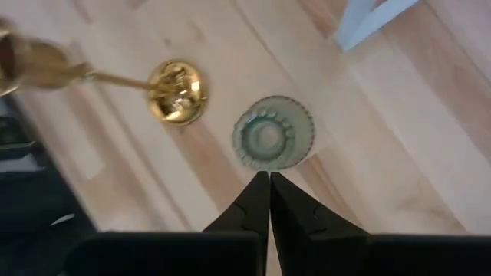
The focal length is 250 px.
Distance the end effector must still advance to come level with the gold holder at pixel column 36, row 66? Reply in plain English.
Counting only the direction the gripper points, the gold holder at pixel column 36, row 66 is ahead of the jaw tips by 4.4 centimeters.

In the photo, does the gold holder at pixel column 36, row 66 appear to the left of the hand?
Yes.

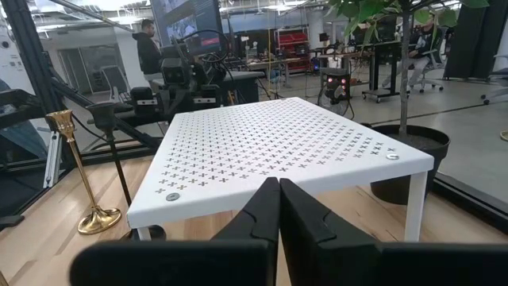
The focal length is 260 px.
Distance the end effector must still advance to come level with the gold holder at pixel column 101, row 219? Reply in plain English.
Counting only the direction the gripper points, the gold holder at pixel column 101, row 219 is ahead of the jaw tips by 25.9 centimeters.

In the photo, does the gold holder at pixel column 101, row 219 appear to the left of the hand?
Yes.

